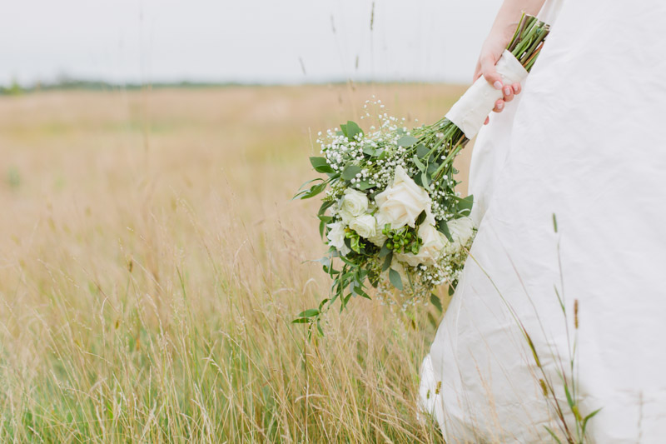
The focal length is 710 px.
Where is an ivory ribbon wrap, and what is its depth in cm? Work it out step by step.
Position in the image: (484, 96)
Opposite edges: (457, 126), (517, 59)
Size in pixels = √((517 - 457)² + (126 - 59)²) = 90 px
Physical size ≈ 10.6 cm
Depth = focal length × physical size / size in pixels = 710 × 10.6 / 90 = 83.6 cm
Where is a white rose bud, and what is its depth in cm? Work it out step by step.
Position in the image: (402, 201)
Opposite edges: (394, 229), (410, 177)
Size in pixels = √((410 - 394)² + (229 - 177)²) = 54 px
Physical size ≈ 6.1 cm
Depth = focal length × physical size / size in pixels = 710 × 6.1 / 54 = 80.2 cm
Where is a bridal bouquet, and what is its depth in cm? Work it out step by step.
Position in the image: (404, 192)
Opposite edges: (304, 322), (526, 17)
Size in pixels = √((526 - 304)² + (322 - 17)²) = 377 px
Physical size ≈ 44.4 cm
Depth = focal length × physical size / size in pixels = 710 × 44.4 / 377 = 83.6 cm
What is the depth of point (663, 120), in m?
0.72
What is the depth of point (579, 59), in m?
0.77
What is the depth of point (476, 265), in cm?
80.7
